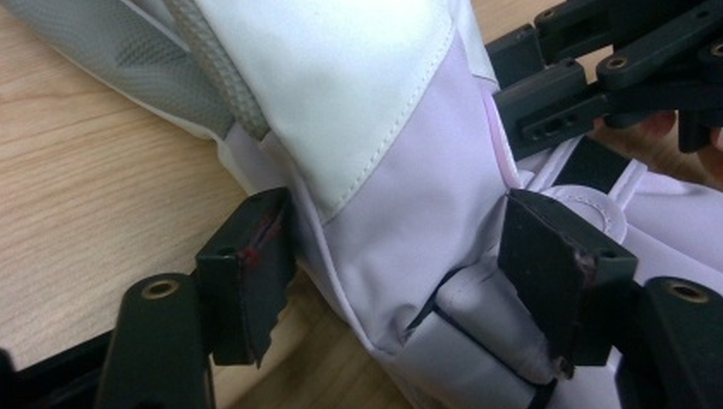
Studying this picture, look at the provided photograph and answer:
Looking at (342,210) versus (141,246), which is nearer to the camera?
(342,210)

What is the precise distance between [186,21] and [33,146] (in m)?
0.083

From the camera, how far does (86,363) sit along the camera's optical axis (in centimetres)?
6.5

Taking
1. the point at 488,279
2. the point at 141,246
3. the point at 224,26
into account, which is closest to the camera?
the point at 224,26

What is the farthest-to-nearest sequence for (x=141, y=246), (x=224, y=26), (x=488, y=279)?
(x=141, y=246), (x=488, y=279), (x=224, y=26)

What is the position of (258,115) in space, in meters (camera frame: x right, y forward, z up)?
(-0.020, 0.072, 0.017)

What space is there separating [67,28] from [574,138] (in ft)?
0.517

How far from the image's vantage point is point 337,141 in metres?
0.075

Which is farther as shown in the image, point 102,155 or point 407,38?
point 102,155

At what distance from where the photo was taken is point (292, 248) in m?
0.092

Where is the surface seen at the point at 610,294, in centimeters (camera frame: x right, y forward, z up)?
(4.2, 6.3, -1.5)

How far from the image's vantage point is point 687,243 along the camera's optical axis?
98 millimetres

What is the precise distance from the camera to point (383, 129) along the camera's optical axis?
0.253 feet

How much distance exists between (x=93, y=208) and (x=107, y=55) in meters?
0.046

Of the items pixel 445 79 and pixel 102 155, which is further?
pixel 102 155

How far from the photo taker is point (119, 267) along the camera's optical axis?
0.104 meters

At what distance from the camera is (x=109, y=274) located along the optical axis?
10.2 cm

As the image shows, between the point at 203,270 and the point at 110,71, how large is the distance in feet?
0.280

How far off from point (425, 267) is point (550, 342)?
0.029m

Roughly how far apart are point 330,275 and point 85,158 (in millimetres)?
89

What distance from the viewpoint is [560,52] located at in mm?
147

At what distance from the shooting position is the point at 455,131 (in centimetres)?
8.5

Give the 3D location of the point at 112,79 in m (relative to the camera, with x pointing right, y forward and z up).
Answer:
(-0.076, 0.114, 0.038)
